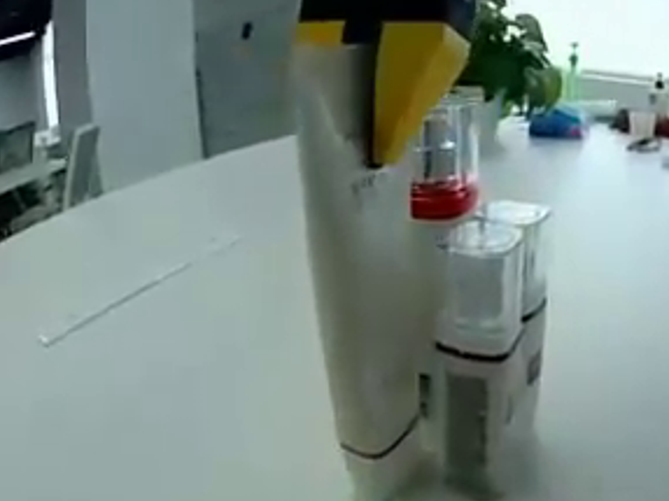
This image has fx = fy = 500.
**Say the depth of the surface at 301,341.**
Roughly 34.9 cm.

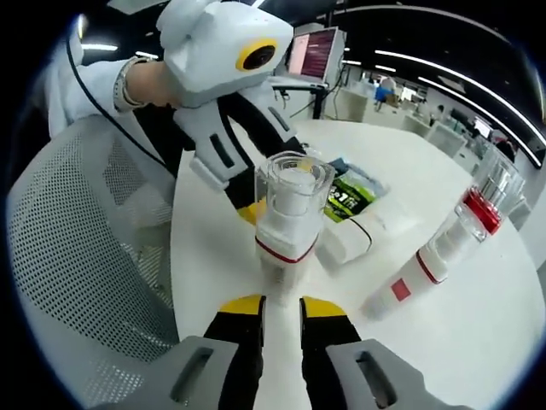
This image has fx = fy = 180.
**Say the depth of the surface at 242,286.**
Roughly 15.5 cm.

